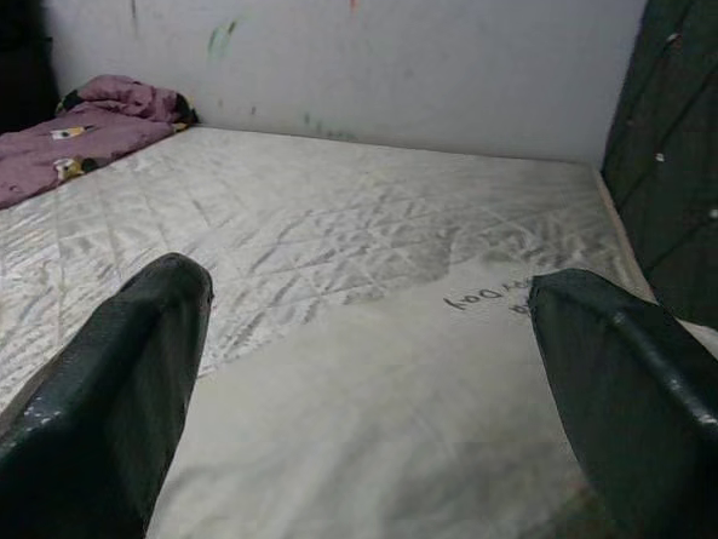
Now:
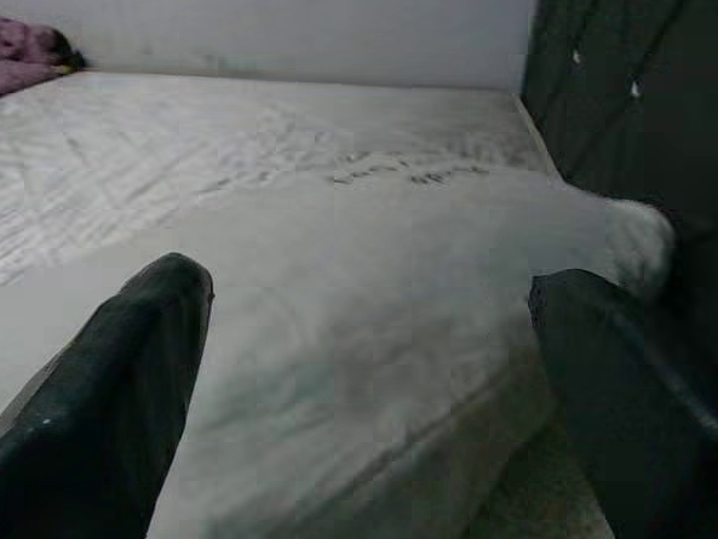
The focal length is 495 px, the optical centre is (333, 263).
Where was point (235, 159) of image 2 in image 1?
[337, 230]
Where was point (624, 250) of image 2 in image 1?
hidden
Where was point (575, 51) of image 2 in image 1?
[660, 152]
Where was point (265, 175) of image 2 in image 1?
[365, 248]
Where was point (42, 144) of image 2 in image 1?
[174, 205]
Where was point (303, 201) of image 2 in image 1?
[428, 325]
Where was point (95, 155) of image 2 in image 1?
[218, 219]
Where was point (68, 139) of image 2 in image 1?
[193, 201]
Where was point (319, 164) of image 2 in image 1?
[411, 239]
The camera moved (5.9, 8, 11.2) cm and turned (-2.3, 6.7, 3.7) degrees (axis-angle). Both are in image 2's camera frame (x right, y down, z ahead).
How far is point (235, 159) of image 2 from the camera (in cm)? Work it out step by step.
Match in image 1: (337, 230)
Lens distortion: small
Corrected for the turn = (337, 230) rotated by (2.3, -6.7, -3.7) degrees = (276, 211)
Disparity in y = 211 - 159 = 52 px
Pixels from centre = 211 - 263 = -52 px
Depth = (focal length × move down - pixels from centre × move ahead) / disparity = (495 × 8 - (-52) × 11.2) / 52 = (3960 - (-582.4)) / 52 = 4542.4 / 52 = 87.4 cm
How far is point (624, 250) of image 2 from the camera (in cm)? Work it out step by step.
Match in image 1: hidden, so can't triangulate
Estimated depth ≈ 37.3 cm
